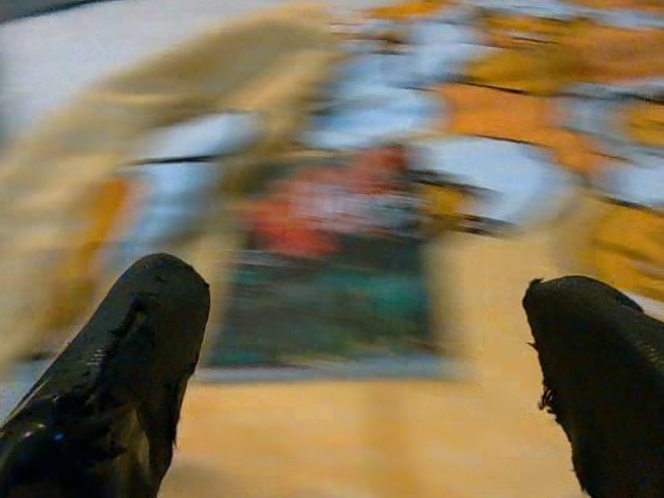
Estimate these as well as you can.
In this image, the depth of pixel (430, 430) is roughly 207 millimetres.
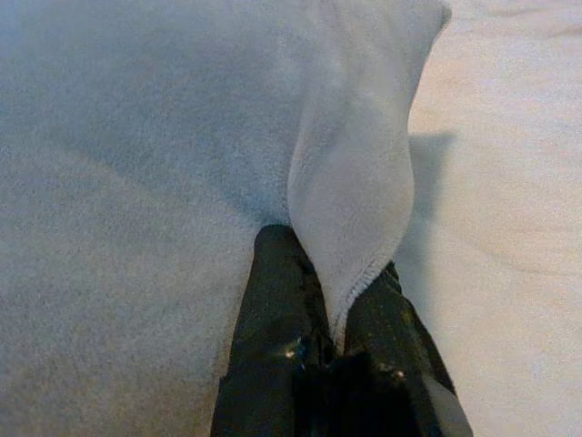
In this image, the depth of the grey pillow located at (350, 208) is roughly 76 millimetres.
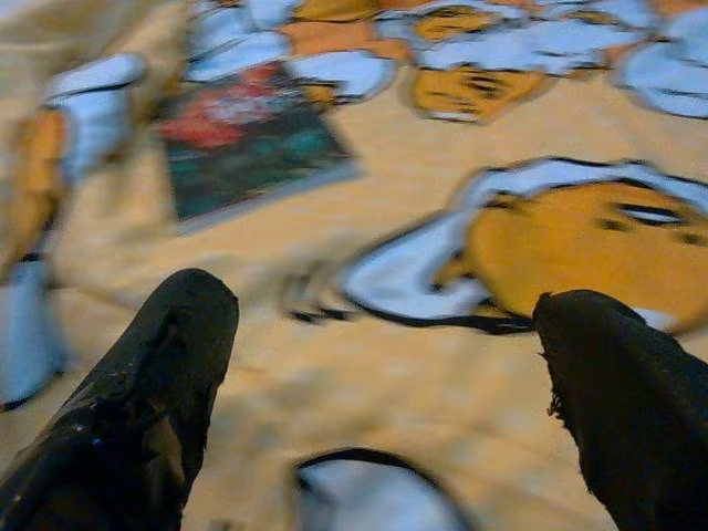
In this image, the depth of the book located at (249, 138) is roughly 372 millimetres.
